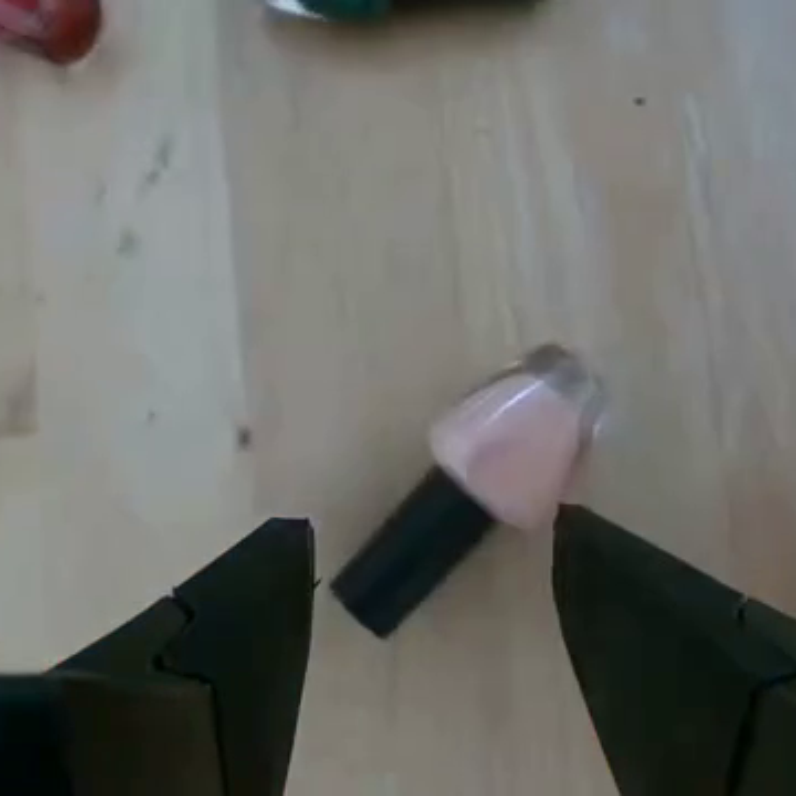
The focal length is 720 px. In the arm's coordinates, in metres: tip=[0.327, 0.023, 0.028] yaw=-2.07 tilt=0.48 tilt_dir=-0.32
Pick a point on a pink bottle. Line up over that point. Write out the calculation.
Pink bottle: pixel (474, 480)
Going straight down, the gripper lands at: (431, 525)
Gap right in the picture ~ 0.008 m
Gap up in the picture ~ 0.009 m
Picture right, in the arm's axes = (cos(yaw), sin(yaw)) = (cos(-2.07), sin(-2.07)) = (-0.479, -0.878)
Picture up, in the arm's axes = (-sin(yaw), cos(yaw)) = (0.878, -0.479)
Move = gap right * picture right + gap up * picture up = 0.008 * (-0.479, -0.878) + 0.009 * (0.878, -0.479) = (0.004, -0.011) m
New position = tip + move = (0.327, 0.023) + (0.004, -0.011) = (0.331, 0.012) m
Length of the move = sqrt(0.004**2 + (-0.011)**2) = 0.012 m
Lined up before moving (within 0.02 m)? 0.012 < 0.02, so yes
